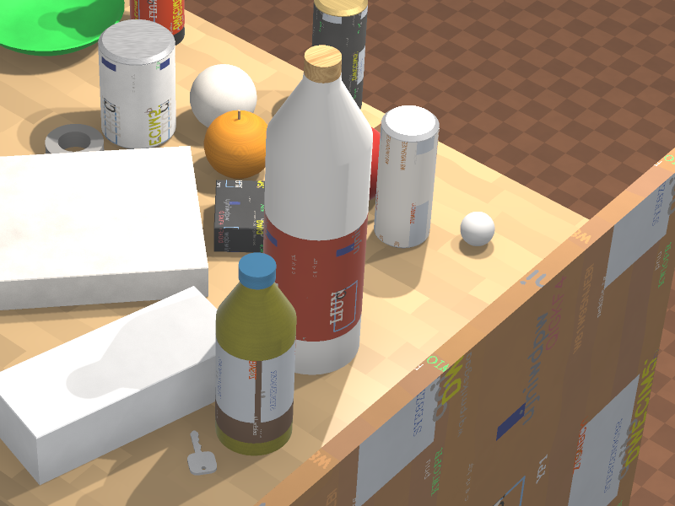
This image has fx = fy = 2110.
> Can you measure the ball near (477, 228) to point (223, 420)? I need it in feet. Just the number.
1.1
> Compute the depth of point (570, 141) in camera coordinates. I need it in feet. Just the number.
11.6
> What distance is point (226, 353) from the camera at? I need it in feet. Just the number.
5.6
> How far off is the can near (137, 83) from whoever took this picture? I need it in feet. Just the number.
6.7
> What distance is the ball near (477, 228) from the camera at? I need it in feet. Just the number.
6.5
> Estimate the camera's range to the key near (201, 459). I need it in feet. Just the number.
5.8
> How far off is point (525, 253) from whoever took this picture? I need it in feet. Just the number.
6.5
